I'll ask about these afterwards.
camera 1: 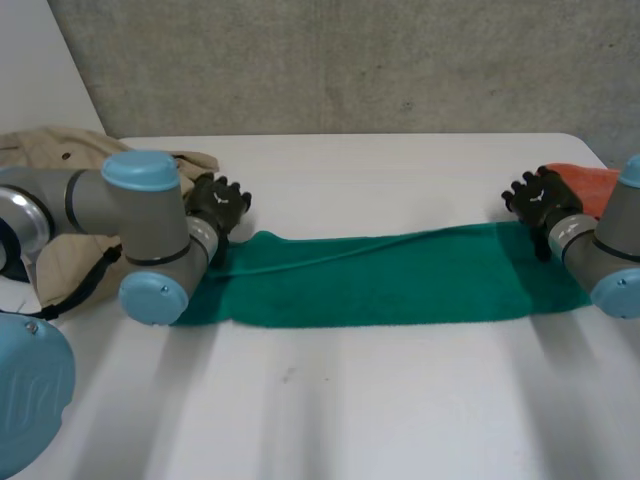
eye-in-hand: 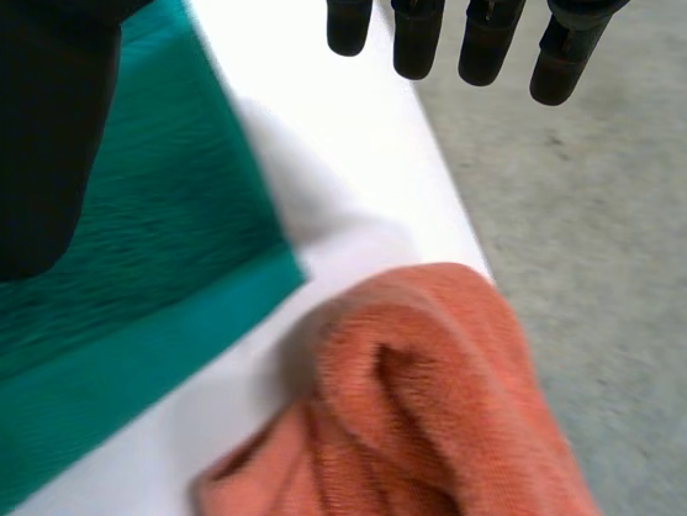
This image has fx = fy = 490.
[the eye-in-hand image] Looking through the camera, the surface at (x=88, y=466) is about 116 millimetres away.
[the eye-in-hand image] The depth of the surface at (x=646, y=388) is 503 millimetres.
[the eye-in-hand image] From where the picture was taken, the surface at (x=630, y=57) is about 436 millimetres away.
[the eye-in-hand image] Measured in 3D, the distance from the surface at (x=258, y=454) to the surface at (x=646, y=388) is 497 millimetres.
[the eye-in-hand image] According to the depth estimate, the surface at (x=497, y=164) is 506 millimetres from the camera.
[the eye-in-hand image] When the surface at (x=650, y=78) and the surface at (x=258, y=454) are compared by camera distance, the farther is the surface at (x=650, y=78).
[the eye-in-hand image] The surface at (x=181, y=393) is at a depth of 145 millimetres.
